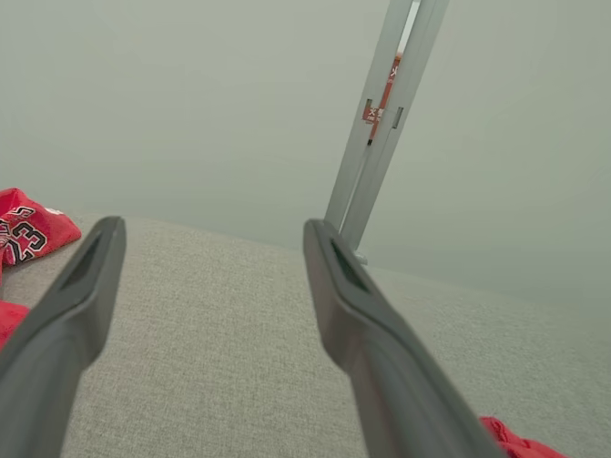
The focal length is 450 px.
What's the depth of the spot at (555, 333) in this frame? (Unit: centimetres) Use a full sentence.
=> The camera sees the spot at (555, 333) at a depth of 49.1cm.
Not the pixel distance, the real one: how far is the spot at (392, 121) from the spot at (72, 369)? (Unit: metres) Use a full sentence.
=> The distance of the spot at (392, 121) from the spot at (72, 369) is about 0.731m.
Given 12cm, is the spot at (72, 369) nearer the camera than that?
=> Yes
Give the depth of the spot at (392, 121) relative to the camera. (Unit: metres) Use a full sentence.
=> The spot at (392, 121) appears at a camera distance of 0.751m.
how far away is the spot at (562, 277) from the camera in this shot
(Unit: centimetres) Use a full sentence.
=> The distance between the lens and the spot at (562, 277) is 88.6cm.
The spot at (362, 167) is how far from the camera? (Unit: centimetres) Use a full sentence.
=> From the lens, the spot at (362, 167) is about 78.0cm away.
